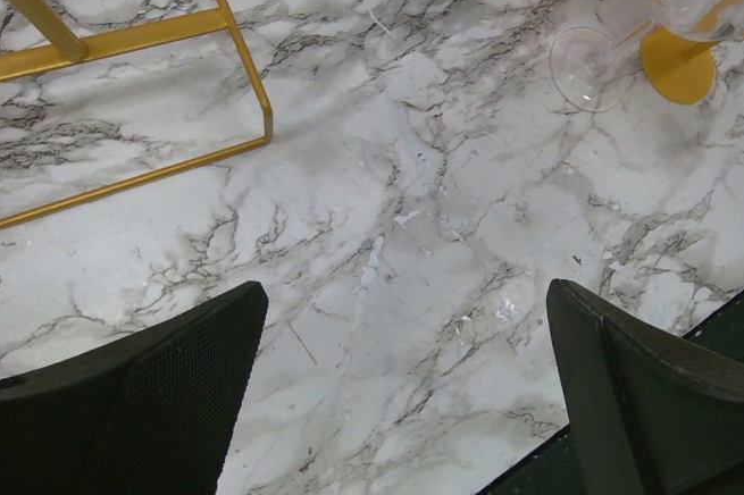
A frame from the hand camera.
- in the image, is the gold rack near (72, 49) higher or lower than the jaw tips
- Higher
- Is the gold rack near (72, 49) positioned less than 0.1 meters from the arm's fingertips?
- No
